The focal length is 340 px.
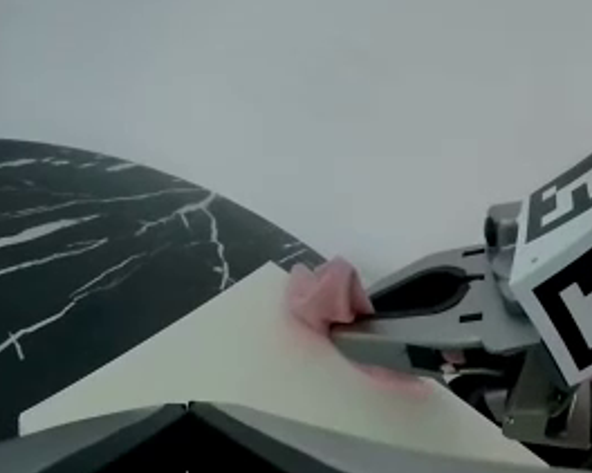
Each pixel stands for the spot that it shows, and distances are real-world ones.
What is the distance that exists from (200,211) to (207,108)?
14.47 inches

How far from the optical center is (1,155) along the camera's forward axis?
0.316 m

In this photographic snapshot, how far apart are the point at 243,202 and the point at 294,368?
0.651 metres

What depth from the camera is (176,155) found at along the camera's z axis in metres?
0.761

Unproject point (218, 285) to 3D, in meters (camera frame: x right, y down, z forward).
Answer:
(-0.078, 0.052, 0.342)

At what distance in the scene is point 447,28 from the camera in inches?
27.36

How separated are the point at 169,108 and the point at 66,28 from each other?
33.6 centimetres

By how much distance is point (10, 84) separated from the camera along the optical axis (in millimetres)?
628

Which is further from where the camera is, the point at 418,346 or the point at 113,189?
the point at 113,189

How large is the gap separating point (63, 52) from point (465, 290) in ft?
2.966

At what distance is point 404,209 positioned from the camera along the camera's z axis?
0.865 meters

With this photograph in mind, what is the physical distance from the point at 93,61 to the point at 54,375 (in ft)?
2.529

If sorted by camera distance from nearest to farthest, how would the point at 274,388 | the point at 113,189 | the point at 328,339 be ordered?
1. the point at 274,388
2. the point at 328,339
3. the point at 113,189

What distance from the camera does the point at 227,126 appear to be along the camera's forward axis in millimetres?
746

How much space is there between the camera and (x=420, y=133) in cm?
79.1

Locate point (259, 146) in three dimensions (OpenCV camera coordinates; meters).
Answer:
(-0.080, -0.208, 0.771)

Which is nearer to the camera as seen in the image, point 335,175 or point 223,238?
point 223,238

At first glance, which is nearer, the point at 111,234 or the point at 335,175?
the point at 111,234

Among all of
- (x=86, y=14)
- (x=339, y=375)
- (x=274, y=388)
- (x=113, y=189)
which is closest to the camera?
(x=274, y=388)

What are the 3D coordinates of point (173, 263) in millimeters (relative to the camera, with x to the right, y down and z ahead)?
(-125, 29, 333)

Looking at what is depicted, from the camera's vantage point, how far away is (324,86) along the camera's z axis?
729 mm

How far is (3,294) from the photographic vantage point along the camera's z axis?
0.182 metres

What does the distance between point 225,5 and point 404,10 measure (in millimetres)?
385
